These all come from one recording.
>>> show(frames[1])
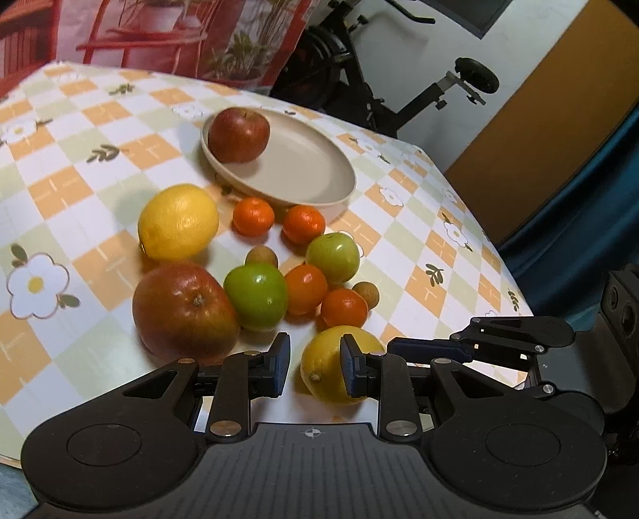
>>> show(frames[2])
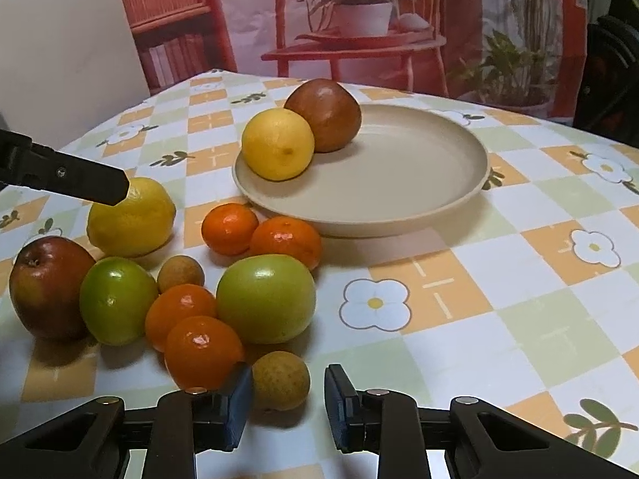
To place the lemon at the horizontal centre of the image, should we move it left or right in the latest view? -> Right.
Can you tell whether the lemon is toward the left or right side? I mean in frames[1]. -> Left.
